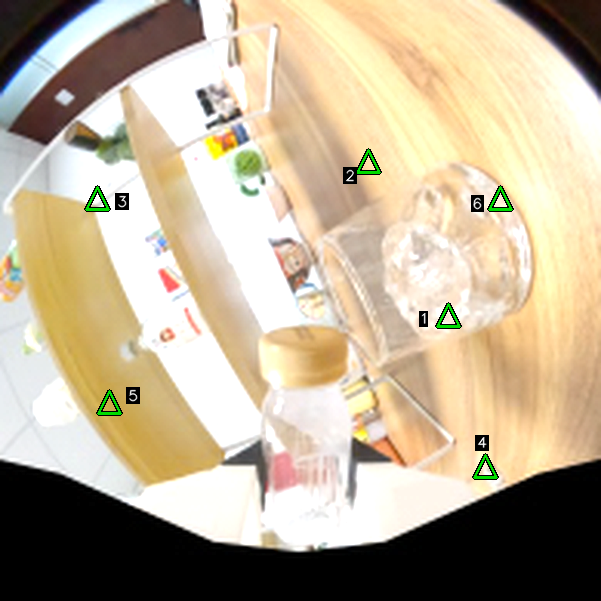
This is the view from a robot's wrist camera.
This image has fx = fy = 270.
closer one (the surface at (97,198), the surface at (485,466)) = surface at (485,466)
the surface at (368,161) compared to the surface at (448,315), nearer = surface at (448,315)
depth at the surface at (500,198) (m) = 0.080
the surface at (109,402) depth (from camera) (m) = 0.217
